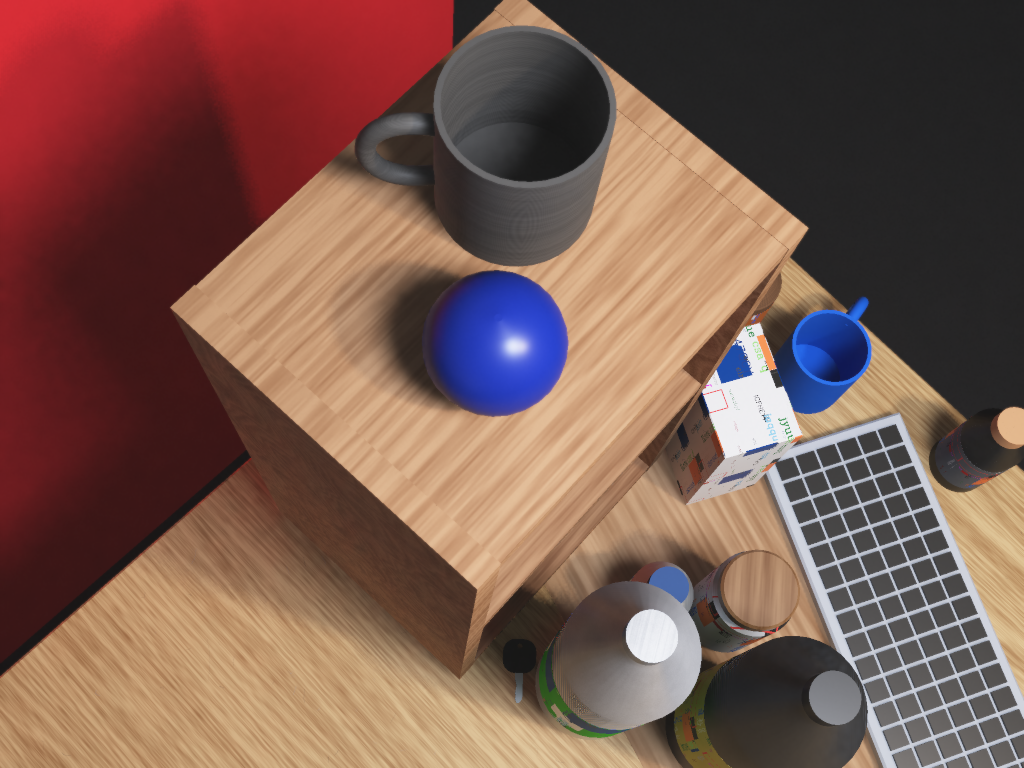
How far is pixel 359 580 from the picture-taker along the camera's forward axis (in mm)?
1007

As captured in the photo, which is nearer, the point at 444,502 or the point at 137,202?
the point at 444,502

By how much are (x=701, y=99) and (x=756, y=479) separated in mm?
1237

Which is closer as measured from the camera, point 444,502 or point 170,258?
point 444,502

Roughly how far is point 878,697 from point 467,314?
62.3 centimetres

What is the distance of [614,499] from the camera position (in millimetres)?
1064

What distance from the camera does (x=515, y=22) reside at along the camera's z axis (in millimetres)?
681

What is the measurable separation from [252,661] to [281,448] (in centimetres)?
35.8

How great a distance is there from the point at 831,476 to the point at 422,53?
0.637 meters

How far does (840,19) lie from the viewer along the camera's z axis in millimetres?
2228

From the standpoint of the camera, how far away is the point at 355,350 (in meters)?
0.621

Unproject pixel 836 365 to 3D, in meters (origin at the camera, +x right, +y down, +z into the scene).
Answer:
(0.282, -0.016, 1.124)

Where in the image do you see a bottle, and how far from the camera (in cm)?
(772, 710), 77.2 cm

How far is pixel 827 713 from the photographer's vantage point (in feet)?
2.393

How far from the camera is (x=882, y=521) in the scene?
107.3 centimetres

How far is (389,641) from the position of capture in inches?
40.72

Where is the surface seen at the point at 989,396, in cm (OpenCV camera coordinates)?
(74.9, 2.0, 203.1)

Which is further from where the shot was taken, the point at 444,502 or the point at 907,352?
the point at 907,352
